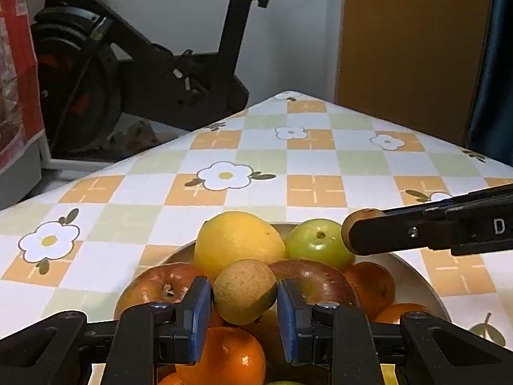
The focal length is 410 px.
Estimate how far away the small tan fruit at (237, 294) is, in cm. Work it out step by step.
True span ≈ 2.6 cm
Opposite edges: (218, 312), (269, 268)
Span in the image = √((269 - 218)² + (312 - 268)²) = 67 px
Distance from the camera = focal length × true span / span in the image = 410 × 2.6 / 67 = 15.9 cm
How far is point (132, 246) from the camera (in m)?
0.31
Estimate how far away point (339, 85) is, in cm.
82.1
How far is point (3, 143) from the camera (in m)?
0.98
